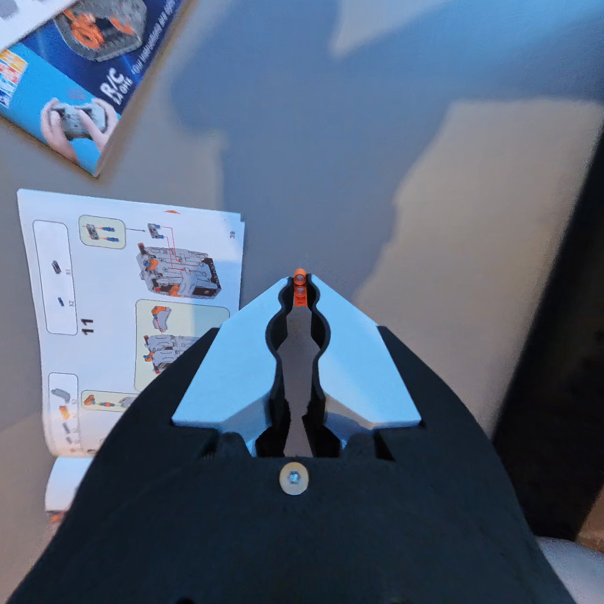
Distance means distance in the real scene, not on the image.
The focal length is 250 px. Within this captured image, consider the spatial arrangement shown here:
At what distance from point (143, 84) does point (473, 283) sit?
237 mm

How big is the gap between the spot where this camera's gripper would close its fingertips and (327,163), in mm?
72

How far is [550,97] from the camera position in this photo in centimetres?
15.4

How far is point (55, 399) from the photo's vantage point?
17.2 cm

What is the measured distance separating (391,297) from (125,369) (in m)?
0.19

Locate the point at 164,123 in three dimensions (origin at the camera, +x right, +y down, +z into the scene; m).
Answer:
(-0.077, -0.100, 0.142)

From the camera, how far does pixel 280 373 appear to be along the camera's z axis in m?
0.08

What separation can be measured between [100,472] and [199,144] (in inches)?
6.21

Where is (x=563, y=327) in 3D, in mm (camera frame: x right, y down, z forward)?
(183, 17, 177)

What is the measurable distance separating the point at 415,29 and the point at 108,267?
225mm

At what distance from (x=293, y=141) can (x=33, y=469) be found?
300 millimetres

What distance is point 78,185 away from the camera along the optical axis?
14.7cm

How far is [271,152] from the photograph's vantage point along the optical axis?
0.15 m

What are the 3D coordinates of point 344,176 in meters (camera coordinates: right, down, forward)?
(0.026, -0.078, 0.157)

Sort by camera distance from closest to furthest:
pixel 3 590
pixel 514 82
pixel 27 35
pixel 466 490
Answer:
pixel 466 490 → pixel 27 35 → pixel 514 82 → pixel 3 590

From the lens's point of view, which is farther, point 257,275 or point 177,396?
point 257,275

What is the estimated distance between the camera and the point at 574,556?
0.673 feet

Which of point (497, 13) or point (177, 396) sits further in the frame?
point (497, 13)

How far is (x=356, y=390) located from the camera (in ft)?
0.23

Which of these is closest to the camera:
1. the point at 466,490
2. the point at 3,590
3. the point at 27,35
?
the point at 466,490

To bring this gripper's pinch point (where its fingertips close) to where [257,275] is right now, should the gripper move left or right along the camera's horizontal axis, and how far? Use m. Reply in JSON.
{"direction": "left", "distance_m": 0.029}

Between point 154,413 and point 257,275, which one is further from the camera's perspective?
point 257,275

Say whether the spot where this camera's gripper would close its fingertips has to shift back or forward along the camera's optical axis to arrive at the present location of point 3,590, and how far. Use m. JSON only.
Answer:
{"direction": "forward", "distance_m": 0.067}

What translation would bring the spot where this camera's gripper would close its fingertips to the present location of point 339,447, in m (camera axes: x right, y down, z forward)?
(0.029, 0.124, 0.038)

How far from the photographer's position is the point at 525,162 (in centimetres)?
16.2

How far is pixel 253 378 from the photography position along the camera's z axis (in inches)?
2.97

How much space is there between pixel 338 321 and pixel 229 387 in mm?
46
